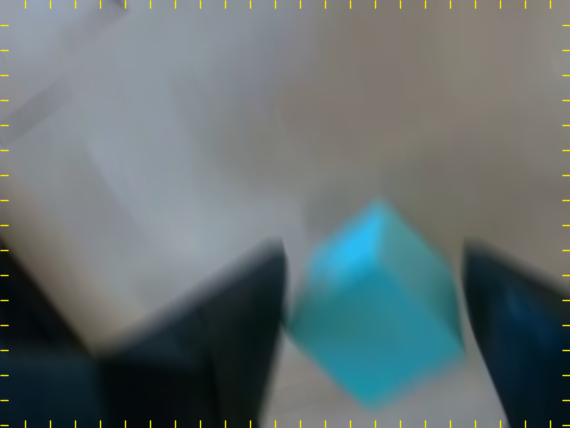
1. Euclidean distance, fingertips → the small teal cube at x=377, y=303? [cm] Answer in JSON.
{"estimate_cm": 1.8}
